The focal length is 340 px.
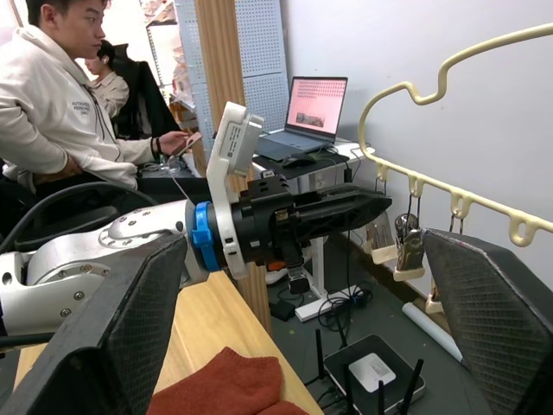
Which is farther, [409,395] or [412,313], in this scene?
[412,313]

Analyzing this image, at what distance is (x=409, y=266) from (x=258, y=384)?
227 millimetres

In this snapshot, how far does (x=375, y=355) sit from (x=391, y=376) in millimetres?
81

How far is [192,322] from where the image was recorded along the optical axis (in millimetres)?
459

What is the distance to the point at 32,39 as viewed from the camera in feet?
2.990

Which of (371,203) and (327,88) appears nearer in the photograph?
(371,203)

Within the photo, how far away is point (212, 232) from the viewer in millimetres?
236

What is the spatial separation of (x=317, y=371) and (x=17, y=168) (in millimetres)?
1081

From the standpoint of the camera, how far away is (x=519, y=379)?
0.065 metres

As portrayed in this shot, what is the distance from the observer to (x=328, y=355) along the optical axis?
3.681ft

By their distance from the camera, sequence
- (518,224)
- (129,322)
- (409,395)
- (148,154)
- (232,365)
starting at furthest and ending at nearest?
(148,154) > (409,395) > (232,365) > (518,224) > (129,322)

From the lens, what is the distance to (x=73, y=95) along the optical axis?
97.5cm

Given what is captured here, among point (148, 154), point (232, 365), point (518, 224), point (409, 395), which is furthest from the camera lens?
point (148, 154)

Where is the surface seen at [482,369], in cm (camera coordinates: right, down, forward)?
(4.8, 3.8, 7.6)

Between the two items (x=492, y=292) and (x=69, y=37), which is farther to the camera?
(x=69, y=37)

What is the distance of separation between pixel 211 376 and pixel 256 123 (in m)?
0.296

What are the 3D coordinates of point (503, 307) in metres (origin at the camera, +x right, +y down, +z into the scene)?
(0.048, 0.021, 0.070)

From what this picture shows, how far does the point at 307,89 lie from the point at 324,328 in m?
0.959

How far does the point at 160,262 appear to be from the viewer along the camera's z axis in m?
0.084

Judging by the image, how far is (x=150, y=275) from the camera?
7.7 cm

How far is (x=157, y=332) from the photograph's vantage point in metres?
0.080

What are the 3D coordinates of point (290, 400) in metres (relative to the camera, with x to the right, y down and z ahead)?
(0.016, 0.203, 0.349)

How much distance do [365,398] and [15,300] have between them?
1002mm
